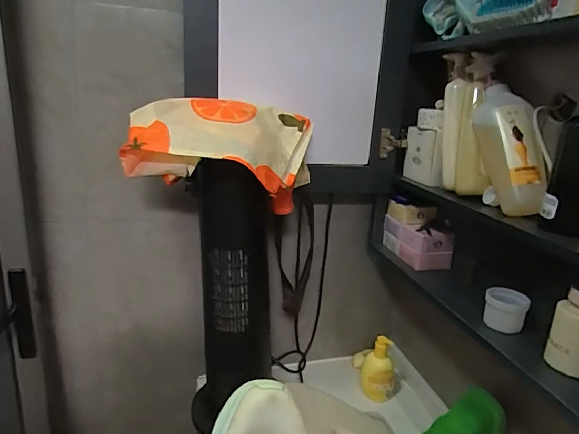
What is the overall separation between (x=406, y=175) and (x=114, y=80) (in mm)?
624

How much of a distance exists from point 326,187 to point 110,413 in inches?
29.15

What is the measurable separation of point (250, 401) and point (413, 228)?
0.570 metres

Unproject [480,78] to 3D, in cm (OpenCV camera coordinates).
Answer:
(33.4, -24.1, 72.1)

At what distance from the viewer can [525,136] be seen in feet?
2.019

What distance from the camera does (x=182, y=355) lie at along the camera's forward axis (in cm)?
101.0

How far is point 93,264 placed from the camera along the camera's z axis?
913 millimetres

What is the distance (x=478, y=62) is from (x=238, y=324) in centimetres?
64.7

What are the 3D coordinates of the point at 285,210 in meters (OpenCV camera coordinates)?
(-0.007, -0.011, 0.774)

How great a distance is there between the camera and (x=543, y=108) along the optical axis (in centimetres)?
63.7

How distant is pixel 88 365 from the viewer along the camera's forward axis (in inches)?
37.20

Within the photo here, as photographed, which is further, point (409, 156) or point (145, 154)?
point (409, 156)

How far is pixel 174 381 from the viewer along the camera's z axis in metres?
1.019

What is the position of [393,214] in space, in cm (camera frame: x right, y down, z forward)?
(23.5, -0.5, 93.2)

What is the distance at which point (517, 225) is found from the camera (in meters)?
0.615

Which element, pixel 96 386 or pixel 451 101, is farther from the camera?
pixel 96 386

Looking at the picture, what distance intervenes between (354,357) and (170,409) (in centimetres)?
49.3

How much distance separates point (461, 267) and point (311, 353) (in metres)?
0.515

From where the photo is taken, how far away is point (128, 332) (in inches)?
37.76

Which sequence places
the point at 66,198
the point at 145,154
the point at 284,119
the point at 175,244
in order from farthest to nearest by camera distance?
1. the point at 175,244
2. the point at 66,198
3. the point at 284,119
4. the point at 145,154

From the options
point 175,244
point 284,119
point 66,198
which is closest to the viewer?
point 284,119

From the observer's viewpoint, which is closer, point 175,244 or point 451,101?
point 451,101

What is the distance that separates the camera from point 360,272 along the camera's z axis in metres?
1.072
